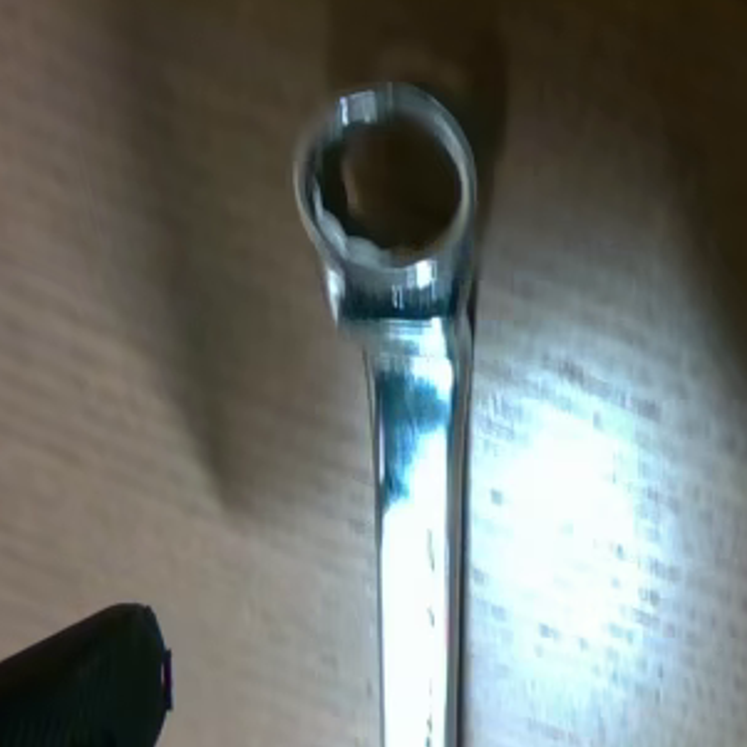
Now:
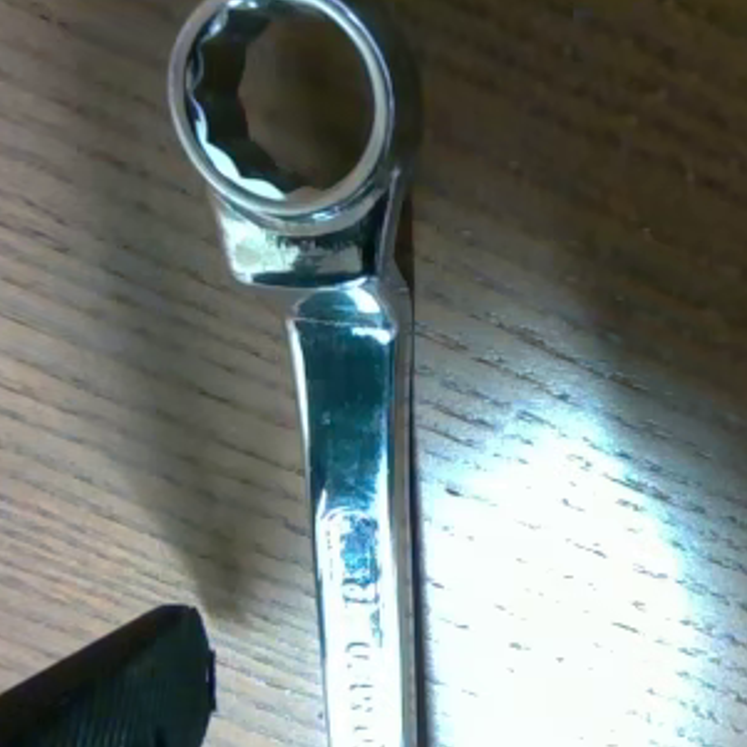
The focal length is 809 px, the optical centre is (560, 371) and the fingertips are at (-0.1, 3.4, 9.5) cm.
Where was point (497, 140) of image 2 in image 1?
[549, 214]
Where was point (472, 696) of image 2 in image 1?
[506, 672]
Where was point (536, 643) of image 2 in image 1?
[563, 630]
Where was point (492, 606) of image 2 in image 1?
[527, 596]
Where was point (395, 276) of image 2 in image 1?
[464, 318]
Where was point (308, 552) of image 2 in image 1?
[371, 546]
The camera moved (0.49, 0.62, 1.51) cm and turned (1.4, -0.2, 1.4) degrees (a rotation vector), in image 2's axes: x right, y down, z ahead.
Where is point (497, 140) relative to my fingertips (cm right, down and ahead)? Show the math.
In image 1: (549, 214)
Lens distortion: small
Without the rotation = (549, 214) rotated by (-1.4, 0.2, -1.4) degrees = (548, 235)
Shift in y = 235 − 140 = 95 px
Pixels from centre = 235 − 371 = -136 px
Depth = (focal length × move down − pixels from centre × move ahead) ÷ shift = (809 × 0.62 − (-136) × 1.51) ÷ 95 = (501.58 − (-205.36)) ÷ 95 = 706.94 ÷ 95 = 7.4 cm
Right of the camera = (x − centre x) × depth ÷ focal length = (497 − 560) × 7.4 ÷ 809 = -0.6 cm
Down from the camera = (y − centre y) × depth ÷ focal length = (140 − 371) × 7.4 ÷ 809 = -2.1 cm
From the fingertips = (right, down, depth) − fingertips = (-0.6, -2.1, 7.4) − (-0.1, 3.4, 9.5) = (-0.5, -5.5, -2.1) cm
Between the fingers? no
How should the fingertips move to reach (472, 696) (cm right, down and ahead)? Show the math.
In image 1: (506, 672)
Lens distortion: small
Without the rotation = (506, 672) rotated by (-1.4, 0.2, -1.4) degrees = (516, 696)
Shift in x = 516 − 472 = 44 px
Pixels from centre = 516 − 560 = -44 px
Depth = (focal length × move right − pixels from centre × move ahead) ÷ shift = (809 × 0.49 − (-44) × 1.51) ÷ 44 = (396.41 − (-66.44)) ÷ 44 = 462.85 ÷ 44 = 10.5 cm
Right of the camera = (x − centre x) × depth ÷ focal length = (472 − 560) × 10.5 ÷ 809 = -1.1 cm
Down from the camera = (y − centre y) × depth ÷ focal length = (696 − 371) × 10.5 ÷ 809 = 4.2 cm
From the fingertips = (right, down, depth) − fingertips = (-1.1, 4.2, 10.5) − (-0.1, 3.4, 9.5) = (-1.0, 0.8, 1.0) cm
Between the fingers? maybe
